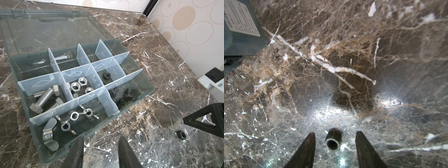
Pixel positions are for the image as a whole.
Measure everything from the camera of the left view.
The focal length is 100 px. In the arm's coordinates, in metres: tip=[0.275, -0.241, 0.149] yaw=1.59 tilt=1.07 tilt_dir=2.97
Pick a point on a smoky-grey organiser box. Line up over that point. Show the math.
Smoky-grey organiser box: at (58, 155)
Spot straight below the gripper: (78, 149)
Offset right in the image ≈ -0.035 m
Offset up in the image ≈ -0.010 m
Image right, in the arm's axes = (cos(yaw), sin(yaw)) = (cos(1.59), sin(1.59)) = (-0.019, 1.000)
Image up, in the arm's axes = (-sin(yaw), cos(yaw)) = (-1.000, -0.019)
Move = offset right × image right + offset up × image up = -0.035 × (-0.019, 1.000) + (-0.010) × (-1.000, -0.019) = (0.011, -0.035) m
New position = tip + move = (0.275, -0.241) + (0.011, -0.035) = (0.286, -0.276) m
Length of the move = √(0.011² + (-0.035)²) = 0.037 m
Already lined up (within 0.02 m)? 0.037 ≥ 0.02, so no
